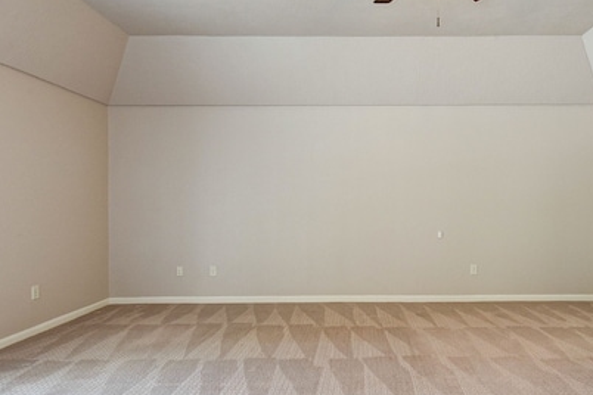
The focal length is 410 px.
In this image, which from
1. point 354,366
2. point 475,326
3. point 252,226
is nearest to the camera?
point 354,366

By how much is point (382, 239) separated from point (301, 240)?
1160 mm

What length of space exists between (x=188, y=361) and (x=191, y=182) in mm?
2975

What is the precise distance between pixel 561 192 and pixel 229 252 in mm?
4802

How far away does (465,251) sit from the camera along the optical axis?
219 inches

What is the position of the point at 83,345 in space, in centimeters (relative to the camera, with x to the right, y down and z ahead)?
(-204, 147, 441)

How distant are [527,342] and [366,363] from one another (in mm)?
1689

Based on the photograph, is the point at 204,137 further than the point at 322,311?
Yes

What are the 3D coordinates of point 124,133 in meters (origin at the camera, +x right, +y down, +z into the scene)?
(-2.33, -0.88, 6.35)

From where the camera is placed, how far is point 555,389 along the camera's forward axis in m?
2.70

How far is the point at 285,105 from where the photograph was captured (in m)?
6.02

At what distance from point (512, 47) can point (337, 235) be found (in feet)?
11.1

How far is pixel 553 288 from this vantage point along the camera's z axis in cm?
528

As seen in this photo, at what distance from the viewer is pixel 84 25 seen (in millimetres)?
5101

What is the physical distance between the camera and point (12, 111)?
478cm

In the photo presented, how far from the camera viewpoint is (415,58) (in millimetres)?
5248

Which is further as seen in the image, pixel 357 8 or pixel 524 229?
pixel 524 229

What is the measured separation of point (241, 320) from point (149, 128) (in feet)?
9.99

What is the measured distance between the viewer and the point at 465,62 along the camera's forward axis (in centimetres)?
519

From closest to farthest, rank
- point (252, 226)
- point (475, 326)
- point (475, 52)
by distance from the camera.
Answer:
point (475, 326) < point (475, 52) < point (252, 226)

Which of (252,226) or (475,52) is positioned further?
(252,226)

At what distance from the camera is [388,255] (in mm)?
5738

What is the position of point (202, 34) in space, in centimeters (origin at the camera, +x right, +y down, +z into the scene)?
(-109, -200, 550)
